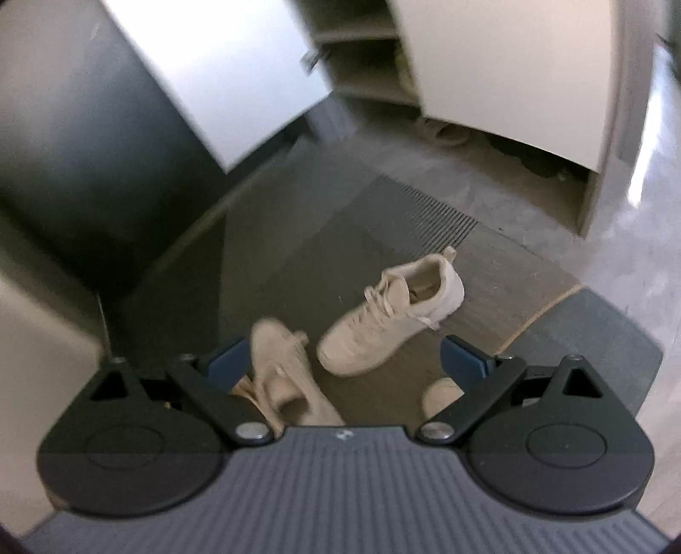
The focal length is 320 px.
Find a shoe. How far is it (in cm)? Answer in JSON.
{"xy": [433, 281], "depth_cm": 52.6}
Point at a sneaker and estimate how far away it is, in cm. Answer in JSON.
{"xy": [443, 391], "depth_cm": 47.6}
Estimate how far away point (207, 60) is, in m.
0.600
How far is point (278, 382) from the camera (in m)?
0.488
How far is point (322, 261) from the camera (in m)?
0.733
